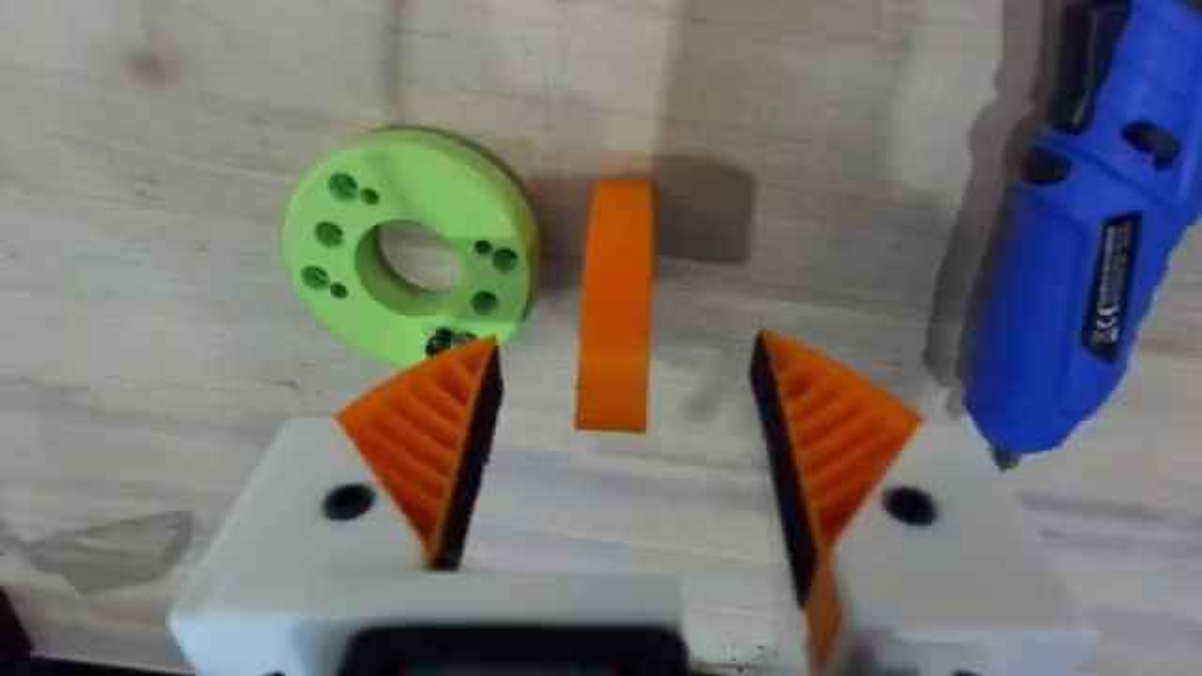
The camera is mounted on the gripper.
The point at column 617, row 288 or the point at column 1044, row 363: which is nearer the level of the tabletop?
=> It's the point at column 1044, row 363.
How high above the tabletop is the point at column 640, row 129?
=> Its height is 0 inches.
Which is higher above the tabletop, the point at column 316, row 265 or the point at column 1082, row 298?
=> It's the point at column 1082, row 298.
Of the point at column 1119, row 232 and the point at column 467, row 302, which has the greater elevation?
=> It's the point at column 1119, row 232.
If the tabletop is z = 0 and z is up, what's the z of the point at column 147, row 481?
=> Its height is 0 inches.
